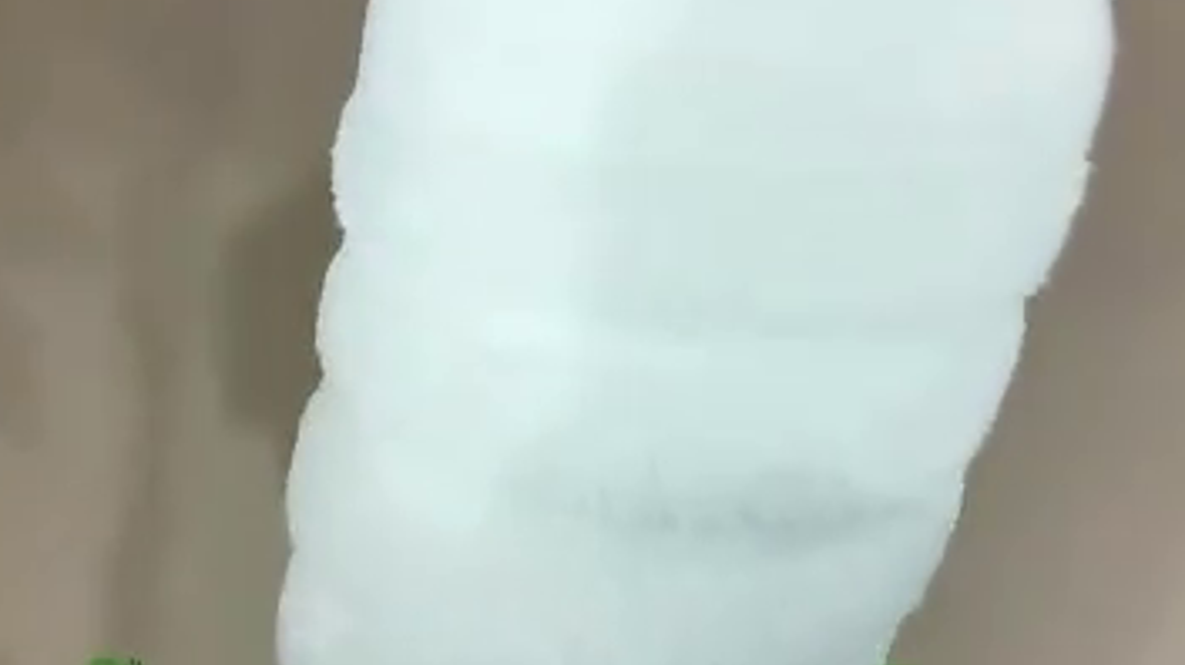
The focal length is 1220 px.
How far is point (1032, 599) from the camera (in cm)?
19.7
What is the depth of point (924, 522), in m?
0.114
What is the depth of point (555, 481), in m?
0.105
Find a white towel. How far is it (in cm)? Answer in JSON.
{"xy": [709, 186], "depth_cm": 9.5}
